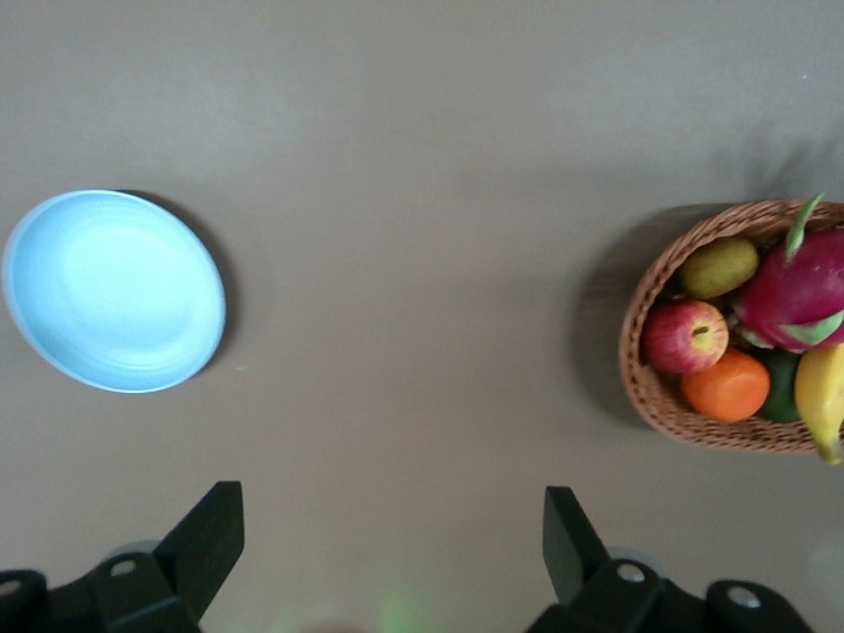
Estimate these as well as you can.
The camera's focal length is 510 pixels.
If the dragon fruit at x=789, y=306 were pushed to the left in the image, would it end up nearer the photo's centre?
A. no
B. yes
B
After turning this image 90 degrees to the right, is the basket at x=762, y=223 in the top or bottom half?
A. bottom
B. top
A
